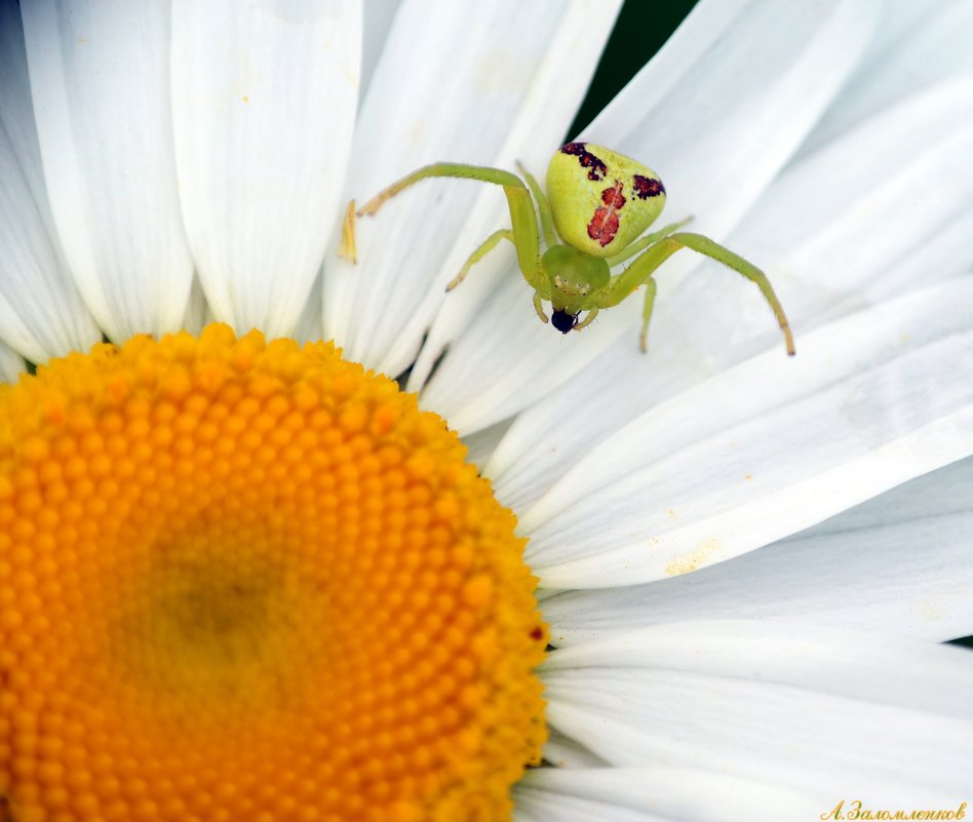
Tell me how far into the scene the point at x=345, y=109 sits, measured from the camera. (in cm) Answer in a sentence.
Measured from the camera, the point at x=345, y=109 is 5.0 cm away.
Range to the point at x=848, y=682? (in cm) Answer in a sentence.
The point at x=848, y=682 is at a depth of 4.8 cm.
How far does the green spider @ x=584, y=229 lie from the point of view of this shot? (in cm) Answer in a sentence.
The estimated depth of the green spider @ x=584, y=229 from the camera is 5.2 cm.
the depth at the point at x=405, y=516? (in cm) Answer in a sentence.
Along the camera's viewing axis, the point at x=405, y=516 is 4.8 cm out.
Is the point at x=721, y=4 at less than 8 cm from the camera? Yes or no?
Yes.
